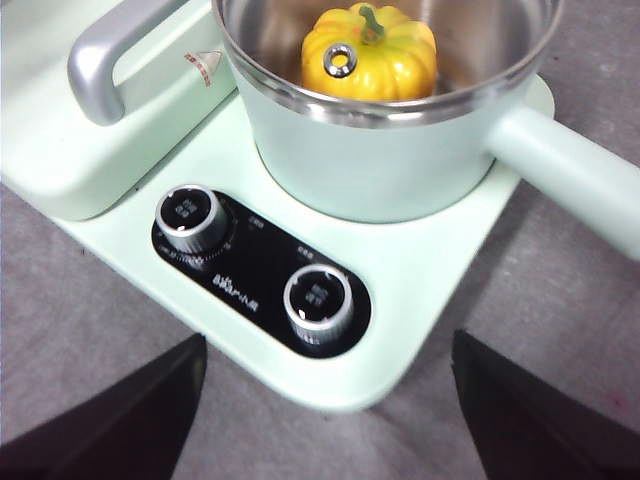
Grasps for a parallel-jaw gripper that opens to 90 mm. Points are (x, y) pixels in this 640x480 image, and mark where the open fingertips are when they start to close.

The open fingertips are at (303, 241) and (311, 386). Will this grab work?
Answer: No

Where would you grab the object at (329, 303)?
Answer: [[267, 316], [373, 299]]

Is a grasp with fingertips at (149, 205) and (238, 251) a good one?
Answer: Yes

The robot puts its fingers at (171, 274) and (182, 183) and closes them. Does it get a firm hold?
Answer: Yes

